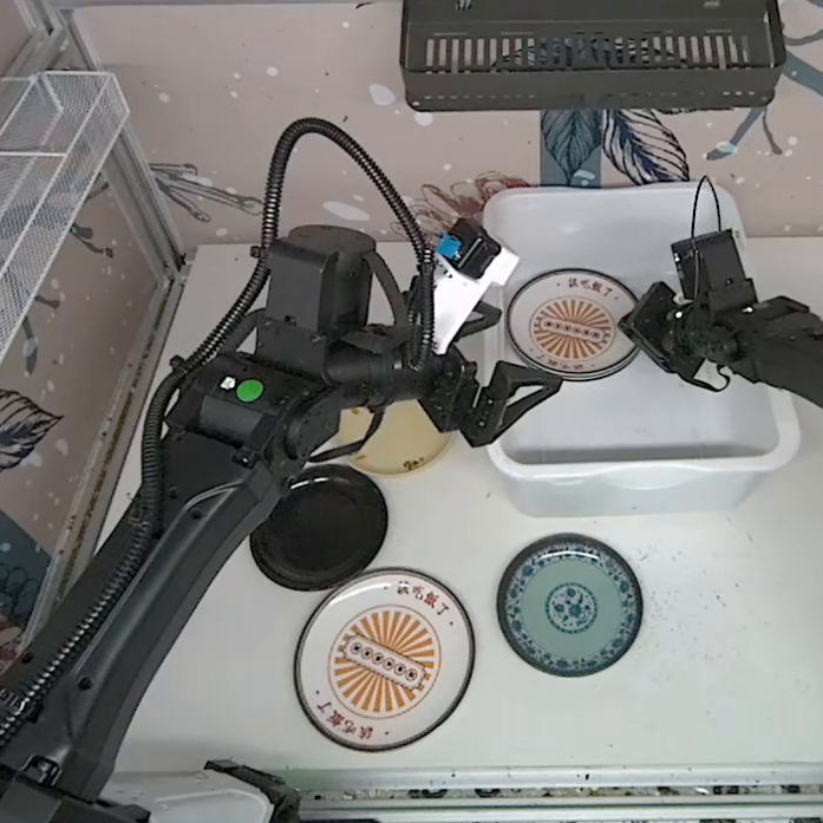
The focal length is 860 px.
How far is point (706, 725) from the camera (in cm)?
82.9
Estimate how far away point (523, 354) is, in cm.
108.0
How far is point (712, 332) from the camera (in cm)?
80.7
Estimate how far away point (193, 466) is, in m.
0.483
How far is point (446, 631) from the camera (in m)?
0.878
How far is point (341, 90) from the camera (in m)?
1.082
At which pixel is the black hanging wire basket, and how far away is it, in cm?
(464, 46), 95.5 cm
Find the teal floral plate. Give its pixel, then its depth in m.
(570, 605), 0.900 m
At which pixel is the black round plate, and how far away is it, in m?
(328, 529), 0.937 m
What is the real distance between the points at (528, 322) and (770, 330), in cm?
42.4
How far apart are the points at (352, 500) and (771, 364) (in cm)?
49.7
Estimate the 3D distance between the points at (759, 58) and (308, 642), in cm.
78.2
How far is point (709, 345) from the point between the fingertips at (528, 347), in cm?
20.0
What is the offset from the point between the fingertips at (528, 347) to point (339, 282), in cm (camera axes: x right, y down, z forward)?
-12.0, -4.6, -15.4
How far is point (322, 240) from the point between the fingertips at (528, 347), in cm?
21.0
